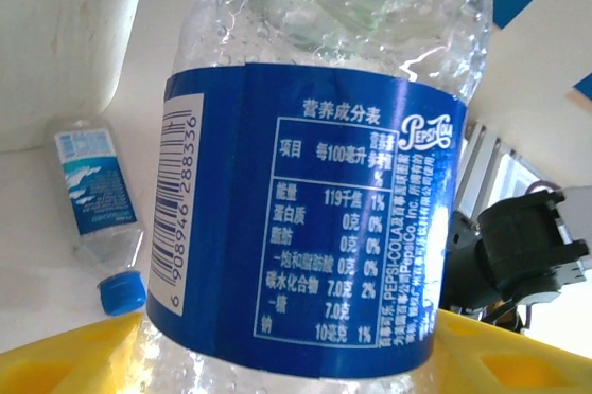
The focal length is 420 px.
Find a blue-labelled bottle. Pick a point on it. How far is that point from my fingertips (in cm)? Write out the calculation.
Where the fingertips would meet: at (278, 333), depth ≈ 9.4 cm
Blue-labelled bottle: at (330, 57), depth ≈ 6.7 cm
Ahead = object depth - fingertip depth = 6.7 - 9.4 = -2.7 cm
Right of the fingertips ≈ 0.8 cm
Down from the fingertips ≈ -5.4 cm
Distance = sqrt(ahead^2 + right^2 + down^2) = sqrt((-2.7)^2 + 0.8^2 + (-5.4)^2) = 6.1 cm
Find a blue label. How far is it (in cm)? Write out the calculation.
Position in the image: (297, 266)
Edges: (282, 372), (320, 68)
Span in pixels = sqrt((320 - 282)^2 + (372 - 68)^2) = 306 px
Real span ≈ 4.4 cm
Depth = focal length * real span / span in pixels = 420 * 4.4 / 306 = 6.0 cm
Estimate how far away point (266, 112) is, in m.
0.06
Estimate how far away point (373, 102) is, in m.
0.06
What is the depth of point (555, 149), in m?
0.63
